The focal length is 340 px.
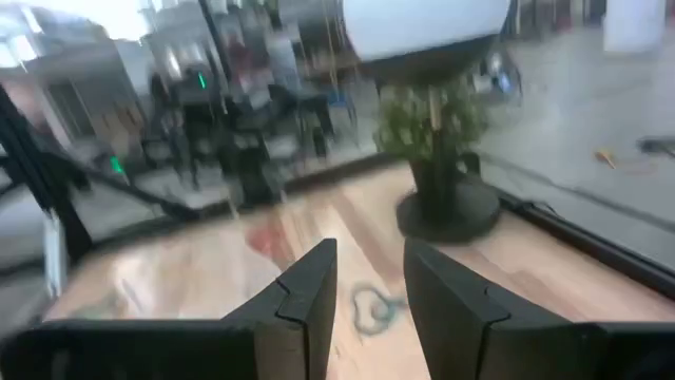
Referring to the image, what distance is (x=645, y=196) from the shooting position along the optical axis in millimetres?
1893

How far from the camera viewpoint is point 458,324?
0.227 ft

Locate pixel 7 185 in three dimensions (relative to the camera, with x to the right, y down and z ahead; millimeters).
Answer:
(-605, -15, 621)

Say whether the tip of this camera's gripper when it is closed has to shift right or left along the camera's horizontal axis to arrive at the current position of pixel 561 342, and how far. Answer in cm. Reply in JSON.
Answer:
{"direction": "right", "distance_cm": 1.7}

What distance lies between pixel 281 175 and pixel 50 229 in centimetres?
44.4

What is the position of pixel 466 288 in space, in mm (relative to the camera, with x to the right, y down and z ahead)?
(27, 20, 72)

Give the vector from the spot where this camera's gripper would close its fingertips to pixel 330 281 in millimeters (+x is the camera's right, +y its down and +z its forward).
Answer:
(-13, 3, -26)

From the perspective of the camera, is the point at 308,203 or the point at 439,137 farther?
the point at 308,203

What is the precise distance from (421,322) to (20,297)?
2.586ft

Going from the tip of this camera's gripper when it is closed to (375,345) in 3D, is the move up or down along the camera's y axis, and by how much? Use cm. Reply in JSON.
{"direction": "down", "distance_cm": 13.5}

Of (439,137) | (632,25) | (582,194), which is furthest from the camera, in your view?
(632,25)

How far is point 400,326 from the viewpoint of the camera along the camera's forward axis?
361 mm

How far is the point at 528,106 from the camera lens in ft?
10.882

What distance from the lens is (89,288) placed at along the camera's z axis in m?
0.571

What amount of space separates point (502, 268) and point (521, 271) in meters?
0.020

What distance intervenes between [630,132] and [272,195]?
2.965 meters

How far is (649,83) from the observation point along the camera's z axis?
295.4cm

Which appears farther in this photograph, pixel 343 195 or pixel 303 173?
pixel 303 173

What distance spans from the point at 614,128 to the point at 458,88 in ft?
9.691

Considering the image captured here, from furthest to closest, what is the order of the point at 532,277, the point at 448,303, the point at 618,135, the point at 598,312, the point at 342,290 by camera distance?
the point at 618,135 → the point at 342,290 → the point at 532,277 → the point at 598,312 → the point at 448,303

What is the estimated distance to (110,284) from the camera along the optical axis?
1.875ft

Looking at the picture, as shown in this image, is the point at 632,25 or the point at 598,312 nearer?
the point at 598,312

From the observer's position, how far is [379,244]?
0.510m

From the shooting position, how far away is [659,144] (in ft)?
7.700

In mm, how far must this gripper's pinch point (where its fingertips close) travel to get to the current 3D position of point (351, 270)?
367

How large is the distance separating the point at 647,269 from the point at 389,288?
26.1 cm

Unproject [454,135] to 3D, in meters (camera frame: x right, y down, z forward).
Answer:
(0.165, -0.082, 0.490)
